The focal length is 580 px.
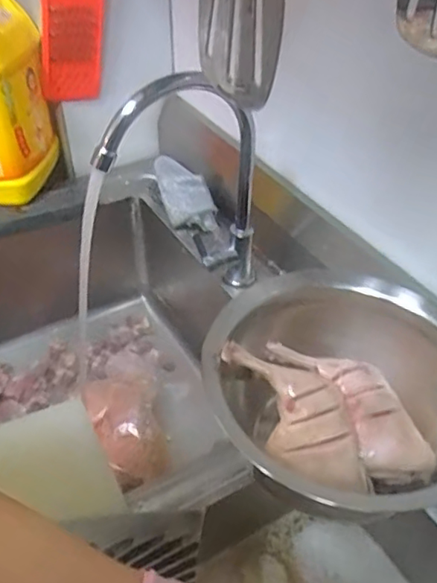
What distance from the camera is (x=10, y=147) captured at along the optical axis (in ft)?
2.79

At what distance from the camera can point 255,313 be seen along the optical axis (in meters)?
0.61

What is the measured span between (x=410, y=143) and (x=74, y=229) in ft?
1.86

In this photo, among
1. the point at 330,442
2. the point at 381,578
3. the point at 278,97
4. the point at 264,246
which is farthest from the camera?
the point at 278,97

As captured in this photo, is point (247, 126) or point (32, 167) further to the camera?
point (32, 167)

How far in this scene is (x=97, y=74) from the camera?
0.95 metres

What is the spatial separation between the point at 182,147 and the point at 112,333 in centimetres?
34.8

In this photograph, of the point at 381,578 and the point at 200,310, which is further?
the point at 200,310

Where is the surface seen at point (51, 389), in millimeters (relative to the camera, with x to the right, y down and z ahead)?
(-273, 161, 947)

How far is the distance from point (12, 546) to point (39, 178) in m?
0.69

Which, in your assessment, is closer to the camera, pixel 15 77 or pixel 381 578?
pixel 381 578

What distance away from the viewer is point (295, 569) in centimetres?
64.6

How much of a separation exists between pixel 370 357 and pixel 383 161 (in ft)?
0.94

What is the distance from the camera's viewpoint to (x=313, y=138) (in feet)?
3.04

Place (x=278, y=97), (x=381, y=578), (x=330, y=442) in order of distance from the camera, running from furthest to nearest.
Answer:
(x=278, y=97) → (x=381, y=578) → (x=330, y=442)

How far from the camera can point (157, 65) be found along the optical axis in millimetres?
1014

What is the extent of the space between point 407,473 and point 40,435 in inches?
14.14

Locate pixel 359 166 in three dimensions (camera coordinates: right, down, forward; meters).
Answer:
(0.198, -0.175, 0.817)

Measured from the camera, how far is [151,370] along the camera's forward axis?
3.118ft

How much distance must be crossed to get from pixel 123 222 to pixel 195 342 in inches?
10.03

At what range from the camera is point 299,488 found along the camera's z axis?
436 millimetres

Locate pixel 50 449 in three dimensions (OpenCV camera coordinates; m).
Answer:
(-0.165, 0.155, 0.569)

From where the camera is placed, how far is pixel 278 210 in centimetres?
79.8
